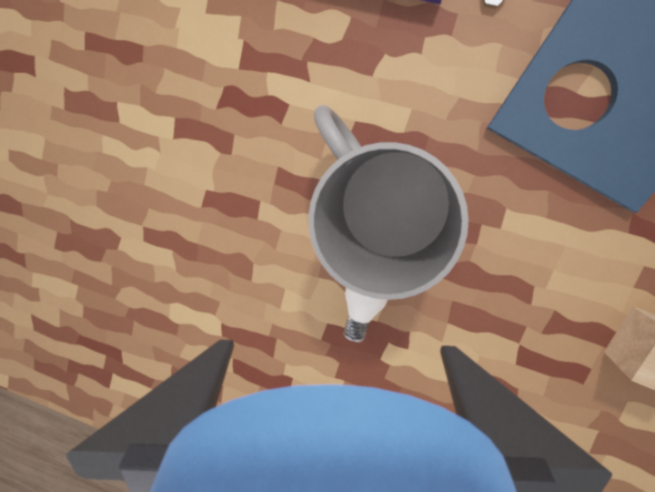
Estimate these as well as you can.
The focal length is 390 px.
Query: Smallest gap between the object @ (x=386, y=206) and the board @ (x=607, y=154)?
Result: 39 mm.
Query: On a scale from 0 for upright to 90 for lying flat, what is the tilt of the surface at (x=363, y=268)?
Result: 0 degrees.
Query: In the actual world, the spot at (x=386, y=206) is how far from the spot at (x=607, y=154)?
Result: 142 mm.
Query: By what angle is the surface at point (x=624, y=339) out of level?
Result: 90 degrees.
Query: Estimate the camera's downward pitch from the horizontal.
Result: 72 degrees.
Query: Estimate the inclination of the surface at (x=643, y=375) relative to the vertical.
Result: 90 degrees.
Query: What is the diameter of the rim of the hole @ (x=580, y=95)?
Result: 41 mm.
